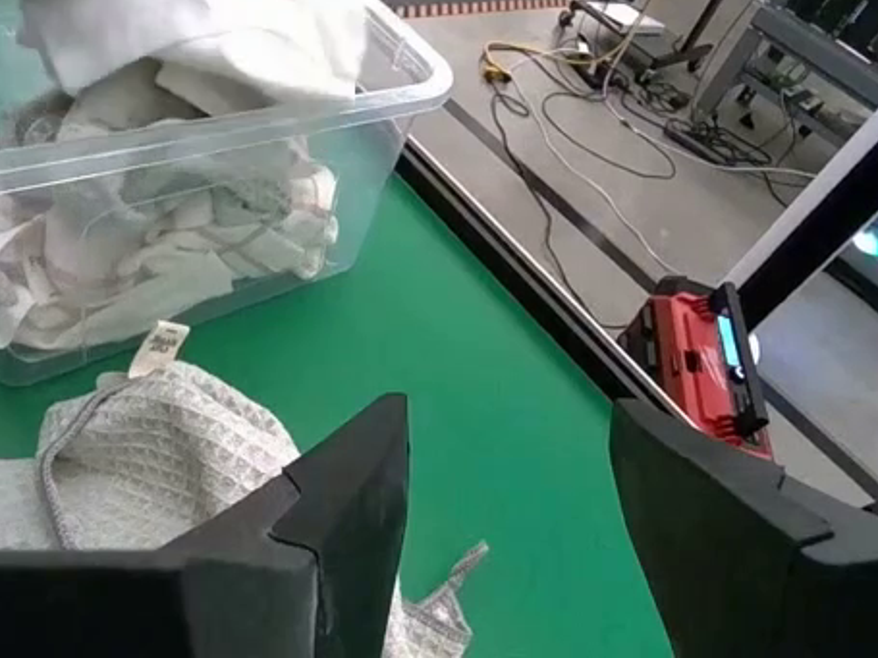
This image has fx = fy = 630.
[INFO] hand move to the pale waffle-weave towel near x=120, y=467: Left by 14.8 cm, then down by 9.2 cm, then forward by 11.9 cm
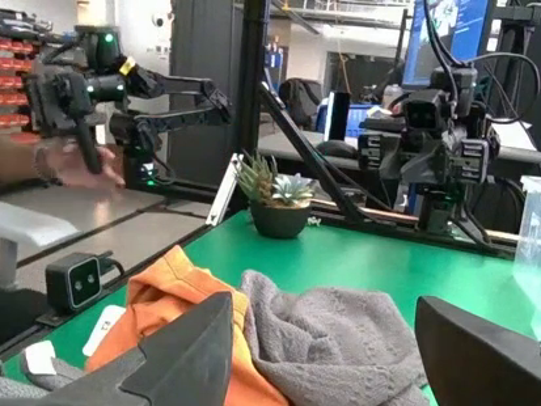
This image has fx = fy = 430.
[INFO] hand move to the grey towel near x=330, y=347: Right by 2.0 cm, then down by 13.1 cm, then forward by 17.0 cm
